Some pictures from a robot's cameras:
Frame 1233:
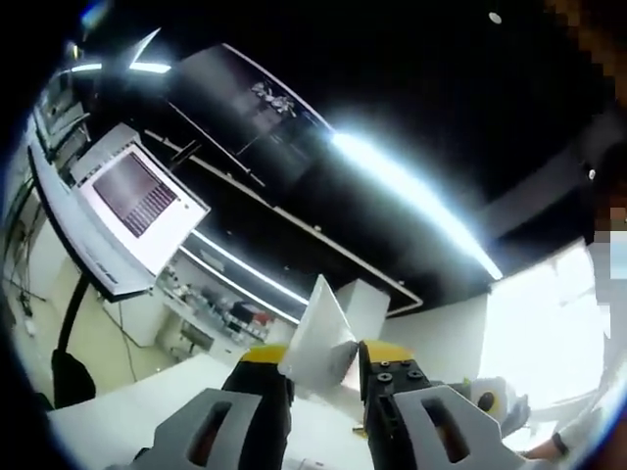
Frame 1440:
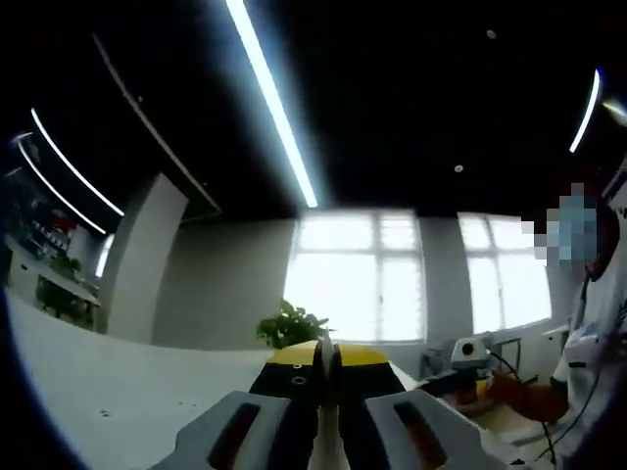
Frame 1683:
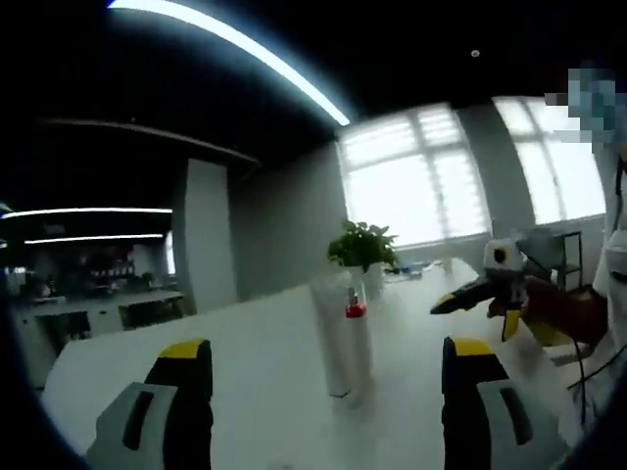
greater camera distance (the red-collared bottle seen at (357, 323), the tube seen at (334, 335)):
The red-collared bottle
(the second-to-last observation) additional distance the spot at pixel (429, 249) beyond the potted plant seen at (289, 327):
1.6 m
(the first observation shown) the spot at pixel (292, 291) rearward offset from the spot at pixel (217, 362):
4.0 m
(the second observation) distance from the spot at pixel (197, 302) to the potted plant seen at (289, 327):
2.4 m
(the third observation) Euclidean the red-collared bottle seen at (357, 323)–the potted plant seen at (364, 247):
0.8 m
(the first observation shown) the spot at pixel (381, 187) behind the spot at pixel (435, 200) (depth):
0.4 m
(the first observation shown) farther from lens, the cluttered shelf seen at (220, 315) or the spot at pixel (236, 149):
The cluttered shelf seen at (220, 315)
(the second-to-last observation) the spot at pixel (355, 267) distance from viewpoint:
2.6 m
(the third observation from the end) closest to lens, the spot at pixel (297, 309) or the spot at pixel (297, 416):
The spot at pixel (297, 416)
